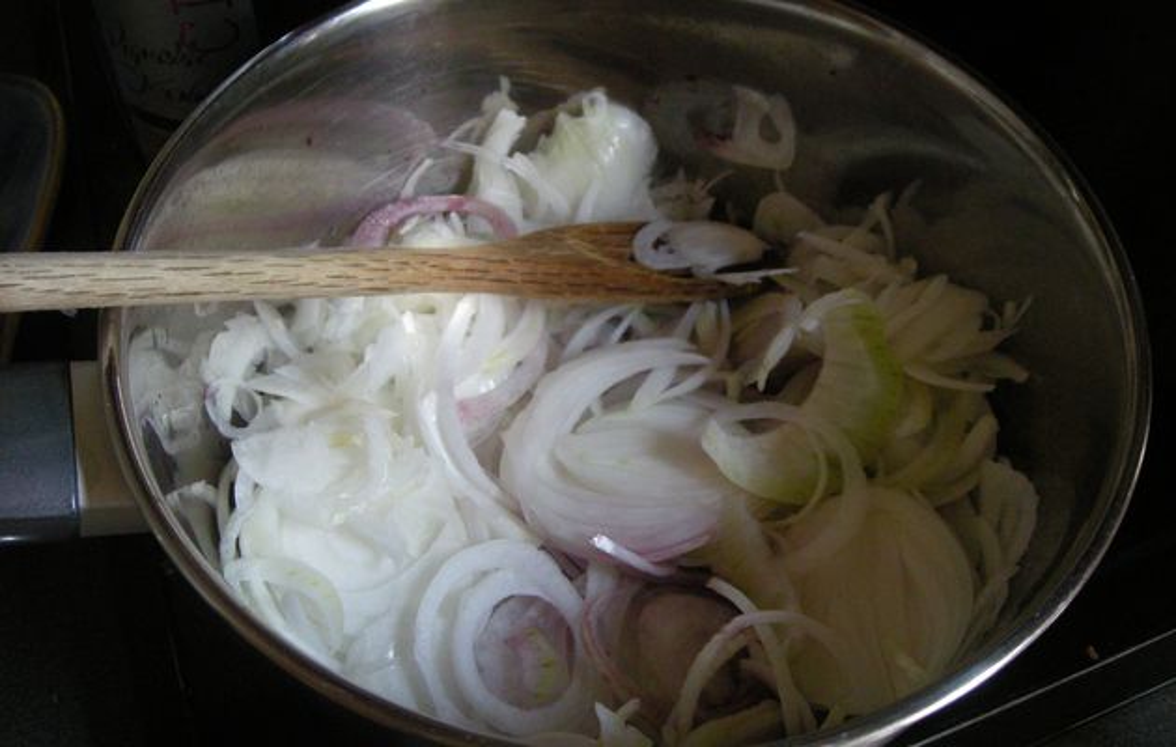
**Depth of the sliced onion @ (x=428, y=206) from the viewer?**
42.5 centimetres from the camera.

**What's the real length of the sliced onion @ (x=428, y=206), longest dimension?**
It's 3.5 centimetres long.

